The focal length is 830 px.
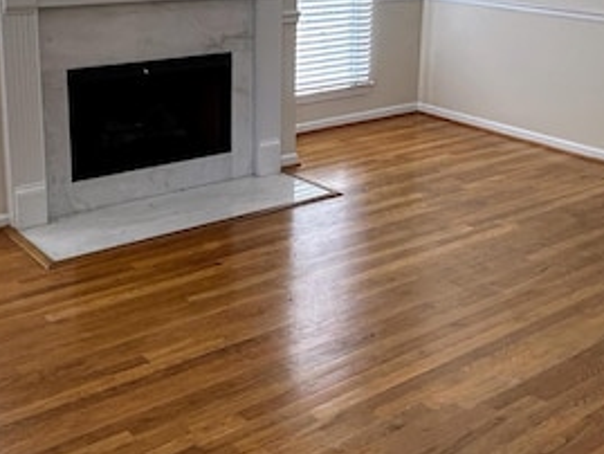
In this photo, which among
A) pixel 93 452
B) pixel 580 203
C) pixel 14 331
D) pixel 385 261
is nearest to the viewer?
pixel 93 452

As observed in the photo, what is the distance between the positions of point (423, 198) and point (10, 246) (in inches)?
82.9

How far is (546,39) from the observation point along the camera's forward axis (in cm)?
532

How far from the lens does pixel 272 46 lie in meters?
4.51

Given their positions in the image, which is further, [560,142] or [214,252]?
[560,142]

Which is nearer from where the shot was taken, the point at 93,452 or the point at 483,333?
the point at 93,452

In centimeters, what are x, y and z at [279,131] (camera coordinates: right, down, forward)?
(-13, -56, 473)

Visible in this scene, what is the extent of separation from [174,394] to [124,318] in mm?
556

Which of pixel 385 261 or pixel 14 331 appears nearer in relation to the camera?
pixel 14 331

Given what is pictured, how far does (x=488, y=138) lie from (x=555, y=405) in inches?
127

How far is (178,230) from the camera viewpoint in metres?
3.96

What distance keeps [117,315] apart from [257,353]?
597 mm

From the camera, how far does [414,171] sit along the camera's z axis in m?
4.92

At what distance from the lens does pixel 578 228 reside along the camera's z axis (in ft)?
13.5

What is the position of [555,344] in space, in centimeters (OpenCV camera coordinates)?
(91, 41, 305)

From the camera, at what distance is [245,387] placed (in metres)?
2.76

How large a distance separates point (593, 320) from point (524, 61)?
2.72 m

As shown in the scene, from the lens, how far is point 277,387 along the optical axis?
276 cm

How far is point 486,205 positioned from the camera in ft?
14.4

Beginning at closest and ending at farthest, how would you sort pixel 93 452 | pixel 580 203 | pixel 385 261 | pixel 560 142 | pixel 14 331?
1. pixel 93 452
2. pixel 14 331
3. pixel 385 261
4. pixel 580 203
5. pixel 560 142

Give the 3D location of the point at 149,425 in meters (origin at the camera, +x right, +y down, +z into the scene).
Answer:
(-0.46, 0.58, 2.56)

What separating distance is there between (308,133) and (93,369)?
310 centimetres

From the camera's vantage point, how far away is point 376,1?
5.69m
